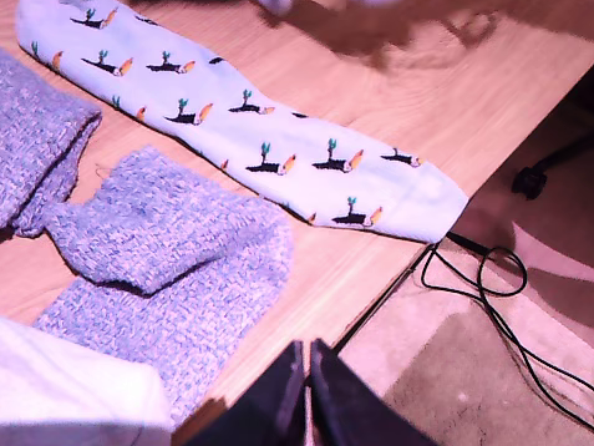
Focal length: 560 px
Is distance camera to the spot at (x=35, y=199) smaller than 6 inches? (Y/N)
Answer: N
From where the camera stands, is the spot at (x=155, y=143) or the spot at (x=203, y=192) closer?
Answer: The spot at (x=203, y=192)
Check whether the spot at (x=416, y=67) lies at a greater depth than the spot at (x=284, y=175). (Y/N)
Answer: Y
